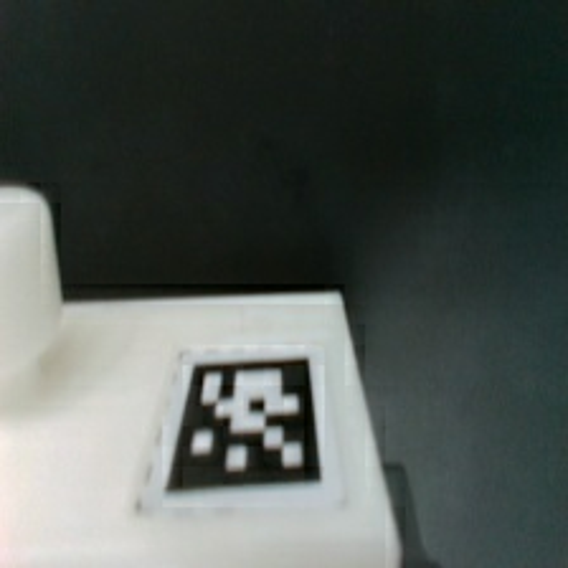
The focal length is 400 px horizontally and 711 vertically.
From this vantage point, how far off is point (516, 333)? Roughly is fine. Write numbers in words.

Ten centimetres.

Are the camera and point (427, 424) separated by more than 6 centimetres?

Yep.

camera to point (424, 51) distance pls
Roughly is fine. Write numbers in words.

Nine centimetres.

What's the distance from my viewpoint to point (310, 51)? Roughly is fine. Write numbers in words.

Nine centimetres.

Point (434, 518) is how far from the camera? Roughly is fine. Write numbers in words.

Eleven centimetres.

